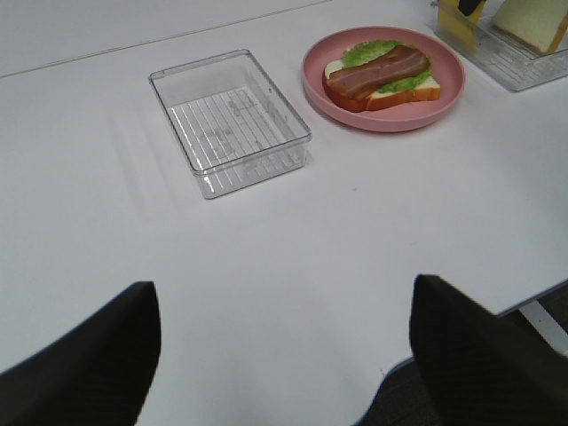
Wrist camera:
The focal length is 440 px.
When point (473, 380) and point (351, 277) are compared by distance to the camera, the closer is point (473, 380).
Along the camera's viewing axis, point (369, 267) is 41.2 centimetres out.
In this image, the depth of point (253, 212) is roughly 45.8 centimetres.
Point (199, 212) appears at a camera distance of 45.9 centimetres.
Point (299, 295) lies at roughly 39.5 centimetres from the camera.
The estimated depth of point (34, 407) from the camera is 6.4 centimetres.
distance from point (473, 380) to point (199, 212) is roughly 39.2 centimetres
In the real scene, point (299, 295) and point (351, 277) are separated by 5.2 centimetres, point to point.
